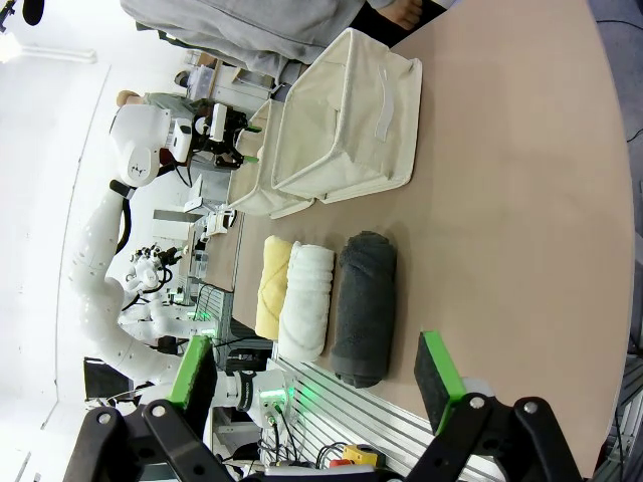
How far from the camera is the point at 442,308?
0.424m

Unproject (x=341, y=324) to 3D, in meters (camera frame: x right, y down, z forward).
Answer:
(0.025, 0.104, 0.486)

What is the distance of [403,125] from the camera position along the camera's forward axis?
51.7 centimetres

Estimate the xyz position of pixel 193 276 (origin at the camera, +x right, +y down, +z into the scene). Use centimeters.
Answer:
(-121.3, 27.0, 327.8)

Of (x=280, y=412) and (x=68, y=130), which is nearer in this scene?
(x=280, y=412)

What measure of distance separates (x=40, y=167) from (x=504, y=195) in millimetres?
5619

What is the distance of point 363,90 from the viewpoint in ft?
1.540

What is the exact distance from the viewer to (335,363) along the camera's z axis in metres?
0.491

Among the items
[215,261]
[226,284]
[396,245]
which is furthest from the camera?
[215,261]

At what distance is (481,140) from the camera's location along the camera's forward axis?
0.401m

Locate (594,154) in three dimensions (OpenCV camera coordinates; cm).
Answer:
(25.7, -8.9, 26.9)

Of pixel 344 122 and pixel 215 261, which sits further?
pixel 215 261

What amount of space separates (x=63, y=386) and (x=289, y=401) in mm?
4663

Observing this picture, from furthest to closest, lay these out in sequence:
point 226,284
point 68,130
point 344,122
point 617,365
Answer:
point 68,130 > point 226,284 > point 344,122 > point 617,365

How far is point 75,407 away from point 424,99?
215.38 inches

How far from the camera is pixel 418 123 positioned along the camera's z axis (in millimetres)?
514

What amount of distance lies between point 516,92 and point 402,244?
0.260 m

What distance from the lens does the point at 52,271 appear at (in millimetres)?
3981

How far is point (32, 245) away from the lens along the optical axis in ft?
12.635

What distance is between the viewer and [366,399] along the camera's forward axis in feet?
2.467

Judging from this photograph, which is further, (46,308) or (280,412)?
(46,308)

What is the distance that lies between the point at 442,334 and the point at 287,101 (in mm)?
544

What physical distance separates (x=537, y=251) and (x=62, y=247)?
530.6 cm
